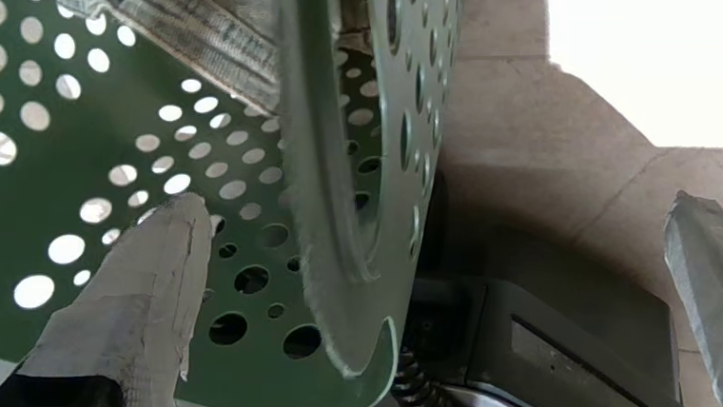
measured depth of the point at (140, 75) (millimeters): 421
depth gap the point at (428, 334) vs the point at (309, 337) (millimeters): 54
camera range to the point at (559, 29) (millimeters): 436
